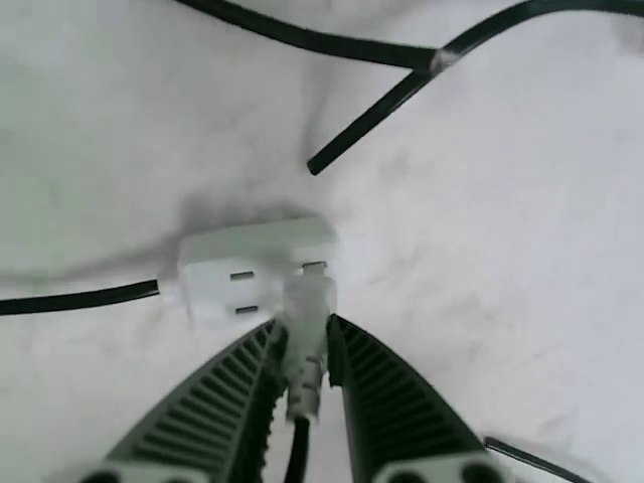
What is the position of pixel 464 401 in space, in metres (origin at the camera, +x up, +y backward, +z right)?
(-0.061, -0.167, 0.055)

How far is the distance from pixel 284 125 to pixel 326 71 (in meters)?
0.017

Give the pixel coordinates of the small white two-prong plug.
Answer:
[310, 300]

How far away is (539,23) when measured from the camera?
4.49 inches

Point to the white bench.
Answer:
(503,201)

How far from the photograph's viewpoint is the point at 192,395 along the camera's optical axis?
94mm

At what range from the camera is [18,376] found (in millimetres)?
153

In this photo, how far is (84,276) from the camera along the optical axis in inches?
5.44

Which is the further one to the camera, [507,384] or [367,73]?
[507,384]

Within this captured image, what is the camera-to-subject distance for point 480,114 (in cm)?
12.3

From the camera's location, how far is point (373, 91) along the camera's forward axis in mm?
119

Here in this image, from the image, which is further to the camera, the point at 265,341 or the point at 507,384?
the point at 507,384

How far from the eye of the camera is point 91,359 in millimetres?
152

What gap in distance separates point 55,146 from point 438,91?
0.102 meters

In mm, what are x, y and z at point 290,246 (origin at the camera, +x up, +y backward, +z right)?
(-3, -132, -6)

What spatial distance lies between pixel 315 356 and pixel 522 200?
0.077 meters

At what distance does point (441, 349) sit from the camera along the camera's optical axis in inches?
6.17

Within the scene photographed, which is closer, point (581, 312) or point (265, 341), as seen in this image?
point (265, 341)

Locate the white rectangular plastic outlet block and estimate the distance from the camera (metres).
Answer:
(236, 264), 0.133 metres

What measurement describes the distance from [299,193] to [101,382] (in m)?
0.096
